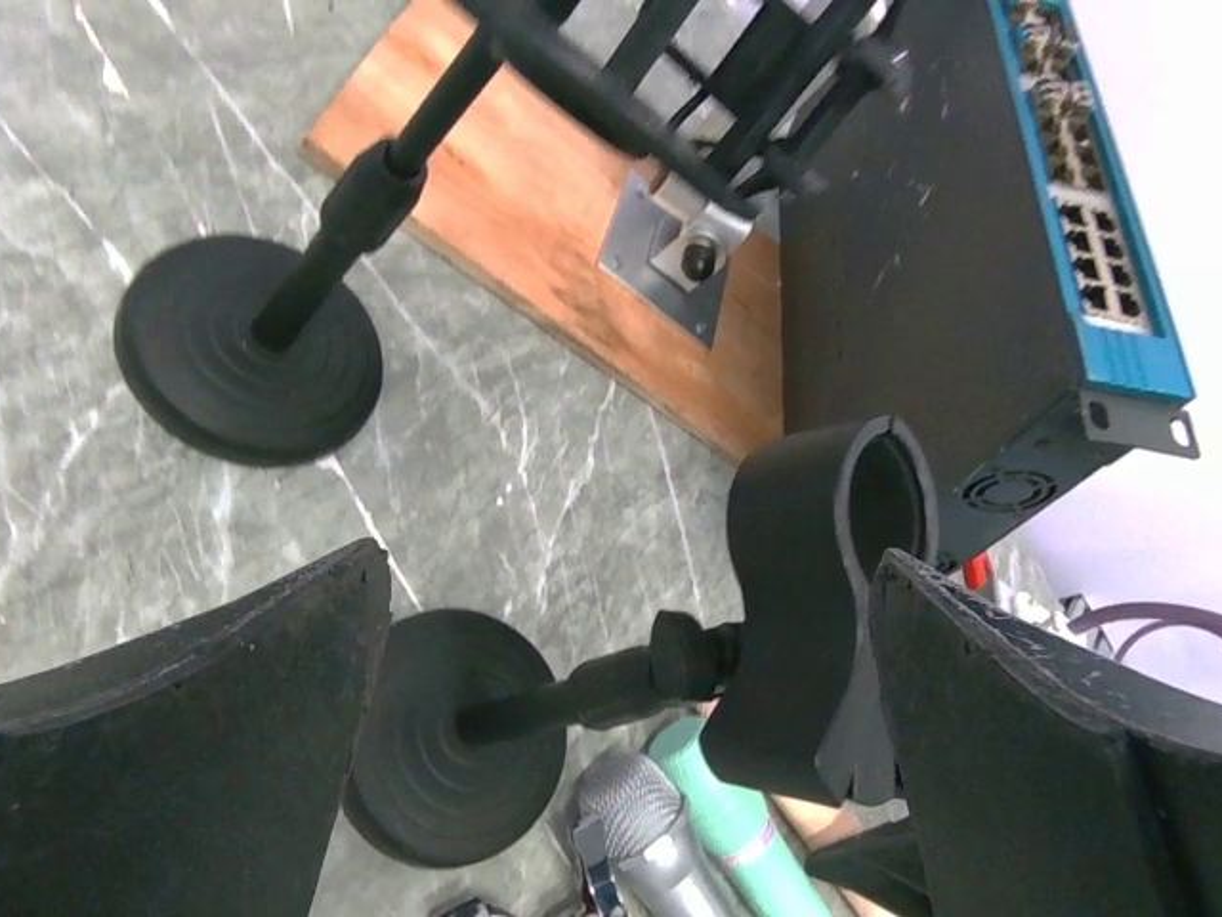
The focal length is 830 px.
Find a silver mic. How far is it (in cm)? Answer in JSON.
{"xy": [627, 793], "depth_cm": 37.0}
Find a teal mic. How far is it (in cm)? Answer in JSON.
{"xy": [728, 812], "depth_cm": 40.4}
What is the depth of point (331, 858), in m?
0.319
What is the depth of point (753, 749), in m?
0.199
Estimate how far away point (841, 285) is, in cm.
51.7
